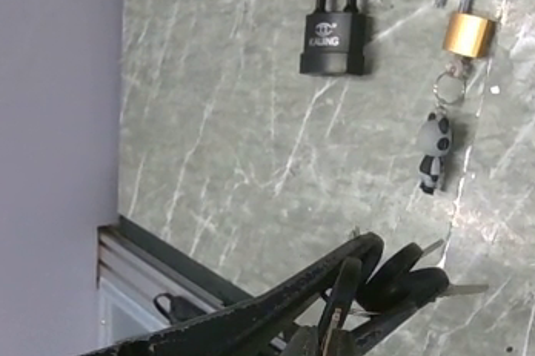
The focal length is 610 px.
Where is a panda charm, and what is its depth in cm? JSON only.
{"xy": [435, 131], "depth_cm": 43.0}
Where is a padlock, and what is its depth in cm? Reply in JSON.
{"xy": [332, 34], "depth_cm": 47.4}
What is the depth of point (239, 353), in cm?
16.6
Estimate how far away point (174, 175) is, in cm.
70.3
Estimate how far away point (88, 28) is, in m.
0.73
